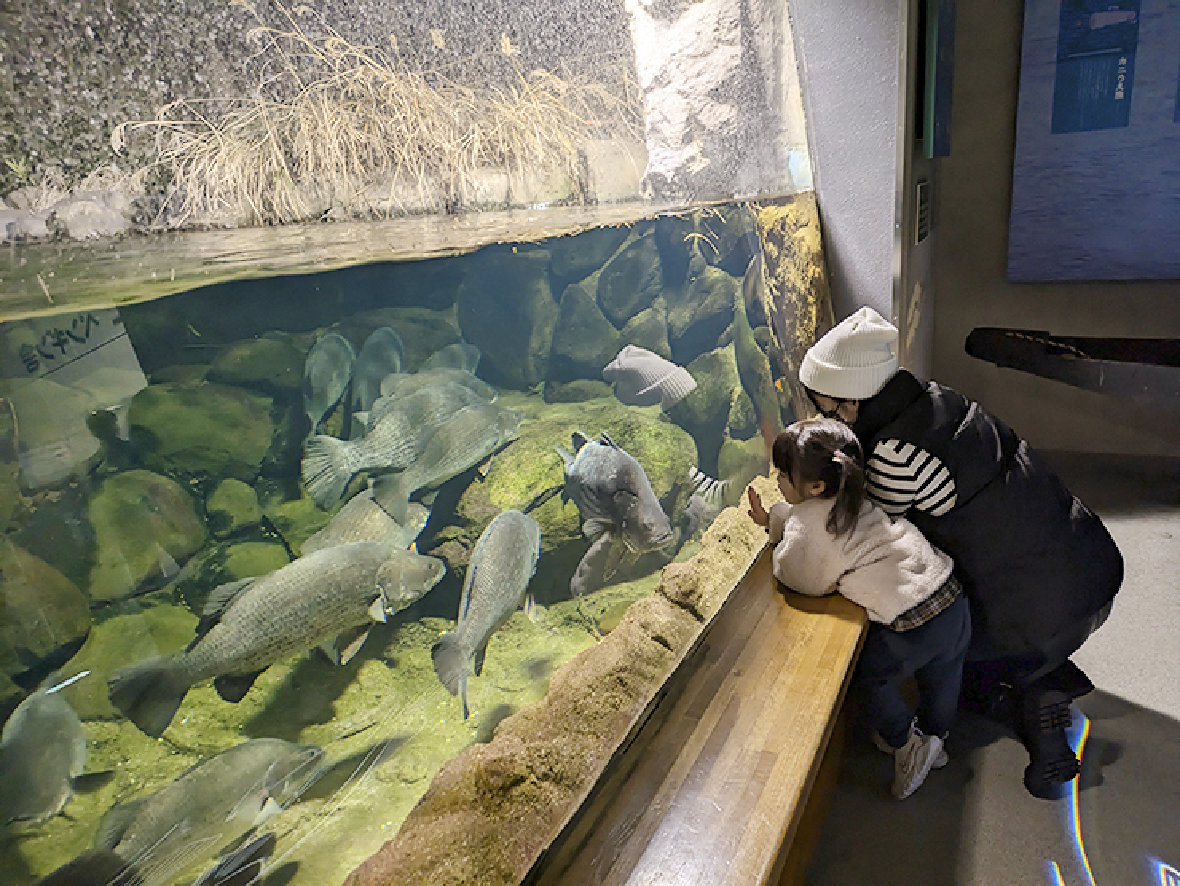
Prompt: Estimate the black shoe located at column 1046, row 741's real width, not how big it looks in the image. Measure in centimetres. Return JSON.
Response: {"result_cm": 9}

Prompt: Checking: how far is the adult in black coat from my camera right now in centimetres? Return JSON.
Response: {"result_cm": 163}

Prompt: Say the depth of the black shoe located at column 1046, row 741. Measure in centimetres. Return JSON.
Response: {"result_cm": 167}

Prompt: Straight-line distance, the adult in black coat located at column 981, row 528 to the black shoe located at column 1046, row 741 in centimetres? Return JSON.
Response: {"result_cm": 45}

Prompt: What is the depth value of the white sneaker located at column 914, row 762 in centimetres? Return JSON.
Response: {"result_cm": 165}

